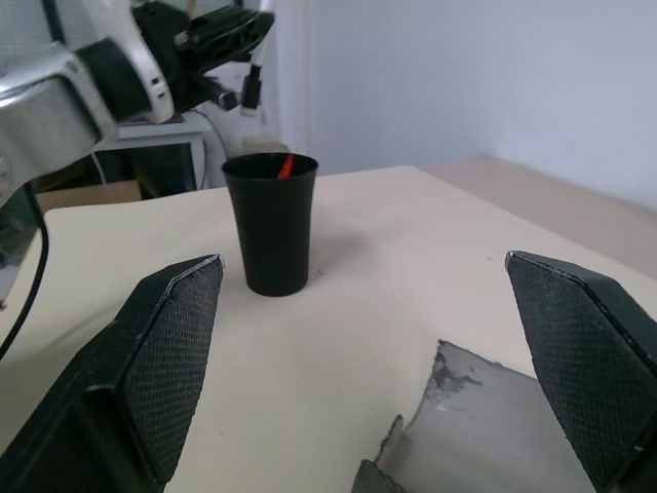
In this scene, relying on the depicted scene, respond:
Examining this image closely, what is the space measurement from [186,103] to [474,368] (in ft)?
0.818

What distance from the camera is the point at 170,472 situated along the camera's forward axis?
0.224ft

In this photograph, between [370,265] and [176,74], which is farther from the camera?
[370,265]

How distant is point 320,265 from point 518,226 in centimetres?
26.8

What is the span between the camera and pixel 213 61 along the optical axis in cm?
26.2

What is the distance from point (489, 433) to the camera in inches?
9.41

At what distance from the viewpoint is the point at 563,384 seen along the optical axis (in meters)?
0.076

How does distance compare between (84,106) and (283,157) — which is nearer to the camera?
(84,106)

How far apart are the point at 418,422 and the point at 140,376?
0.224 meters

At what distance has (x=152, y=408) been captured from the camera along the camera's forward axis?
6.3 centimetres

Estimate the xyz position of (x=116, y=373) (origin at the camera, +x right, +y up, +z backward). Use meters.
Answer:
(-0.029, -0.018, -0.057)

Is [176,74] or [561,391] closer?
[561,391]

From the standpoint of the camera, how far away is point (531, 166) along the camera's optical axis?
28.99 inches

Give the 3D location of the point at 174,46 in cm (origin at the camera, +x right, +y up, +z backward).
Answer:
(-9.2, 12.2, -24.6)

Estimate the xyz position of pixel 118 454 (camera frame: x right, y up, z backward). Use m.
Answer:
(-0.030, -0.030, -0.058)

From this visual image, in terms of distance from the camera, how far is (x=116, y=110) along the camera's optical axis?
0.244 m

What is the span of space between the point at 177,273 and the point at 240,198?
0.240 meters

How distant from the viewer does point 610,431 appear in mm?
64

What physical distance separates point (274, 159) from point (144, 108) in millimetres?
135

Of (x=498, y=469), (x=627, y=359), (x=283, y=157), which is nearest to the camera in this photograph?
(x=627, y=359)

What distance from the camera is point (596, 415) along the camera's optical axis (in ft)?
0.220

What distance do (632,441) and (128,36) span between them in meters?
0.276

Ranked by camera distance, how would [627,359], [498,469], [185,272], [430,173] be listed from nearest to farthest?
1. [627,359]
2. [185,272]
3. [498,469]
4. [430,173]
